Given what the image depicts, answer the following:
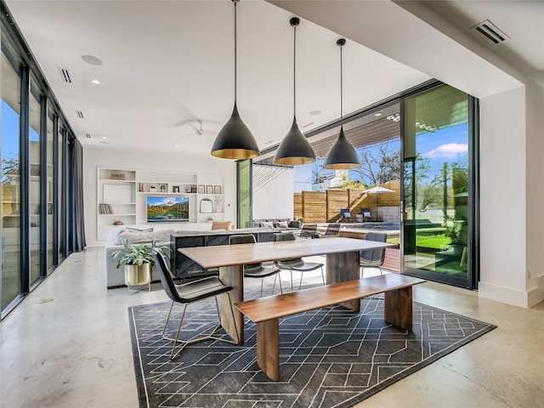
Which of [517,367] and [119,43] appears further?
[119,43]

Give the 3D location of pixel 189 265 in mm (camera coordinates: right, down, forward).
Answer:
(-1298, 975, 4441)

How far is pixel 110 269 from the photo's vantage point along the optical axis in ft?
13.0

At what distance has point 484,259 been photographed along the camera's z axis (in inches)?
141

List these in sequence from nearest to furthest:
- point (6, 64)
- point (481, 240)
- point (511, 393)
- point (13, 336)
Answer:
point (511, 393) → point (13, 336) → point (6, 64) → point (481, 240)

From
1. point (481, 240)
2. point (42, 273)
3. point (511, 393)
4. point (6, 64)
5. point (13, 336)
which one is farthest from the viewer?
point (42, 273)

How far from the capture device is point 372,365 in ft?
6.77

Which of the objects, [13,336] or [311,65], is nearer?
[13,336]

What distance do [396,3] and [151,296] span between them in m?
3.99

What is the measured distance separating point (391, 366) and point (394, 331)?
66 cm

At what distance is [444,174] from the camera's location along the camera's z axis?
409 cm

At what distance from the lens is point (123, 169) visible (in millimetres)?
8484

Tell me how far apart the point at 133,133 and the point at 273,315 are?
6.29 meters

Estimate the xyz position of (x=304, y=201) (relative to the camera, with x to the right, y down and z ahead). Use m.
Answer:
(1.42, -0.09, 12.17)

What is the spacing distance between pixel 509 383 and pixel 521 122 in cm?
288

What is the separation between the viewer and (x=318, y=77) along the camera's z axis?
3.81 m

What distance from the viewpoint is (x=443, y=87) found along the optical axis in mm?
3982

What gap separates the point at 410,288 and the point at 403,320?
1.02 feet

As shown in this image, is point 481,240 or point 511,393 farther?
point 481,240

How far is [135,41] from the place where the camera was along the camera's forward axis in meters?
2.97

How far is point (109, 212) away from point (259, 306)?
7769 millimetres

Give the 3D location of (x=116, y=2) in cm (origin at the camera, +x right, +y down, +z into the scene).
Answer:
(-134, -174, 241)

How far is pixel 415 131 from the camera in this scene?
443 centimetres
